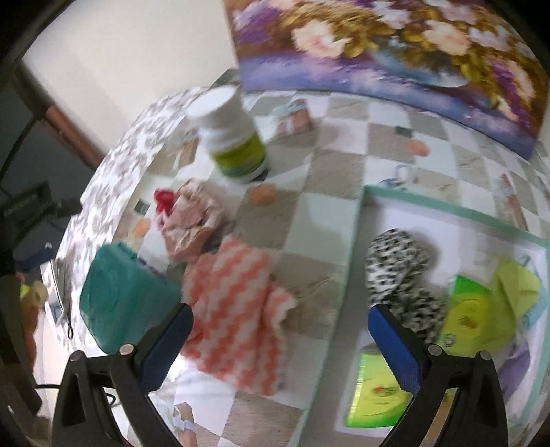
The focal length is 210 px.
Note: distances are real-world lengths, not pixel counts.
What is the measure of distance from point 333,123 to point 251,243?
192mm

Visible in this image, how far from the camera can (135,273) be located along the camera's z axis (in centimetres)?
12.2

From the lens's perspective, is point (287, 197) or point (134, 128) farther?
point (134, 128)

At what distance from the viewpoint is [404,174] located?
0.20 meters

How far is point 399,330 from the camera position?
7.5cm

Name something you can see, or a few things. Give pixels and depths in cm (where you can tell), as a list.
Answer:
- teal soft block (120, 292): 11.4 cm
- black-and-white spotted cloth (402, 268): 12.7 cm
- coral-and-white zigzag cloth (237, 309): 14.6 cm
- lime cloth (512, 292)
- green-rimmed tray (358, 248): 17.7 cm
- red tie (164, 200)

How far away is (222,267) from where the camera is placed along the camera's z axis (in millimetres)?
160

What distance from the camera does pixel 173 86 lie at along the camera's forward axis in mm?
427

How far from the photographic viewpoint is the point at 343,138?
231mm

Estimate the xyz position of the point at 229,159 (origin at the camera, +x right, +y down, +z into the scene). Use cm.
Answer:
(-4.9, -8.1, 19.4)

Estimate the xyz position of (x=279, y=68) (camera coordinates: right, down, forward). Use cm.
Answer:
(0.1, -29.4, 26.9)

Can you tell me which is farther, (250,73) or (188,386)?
(250,73)

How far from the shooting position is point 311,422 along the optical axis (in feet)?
0.42

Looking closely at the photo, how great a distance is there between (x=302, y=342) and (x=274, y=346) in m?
0.02

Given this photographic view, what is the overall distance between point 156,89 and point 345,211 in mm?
672

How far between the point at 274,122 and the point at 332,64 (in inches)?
5.63

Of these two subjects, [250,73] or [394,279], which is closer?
[394,279]

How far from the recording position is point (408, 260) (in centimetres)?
12.9
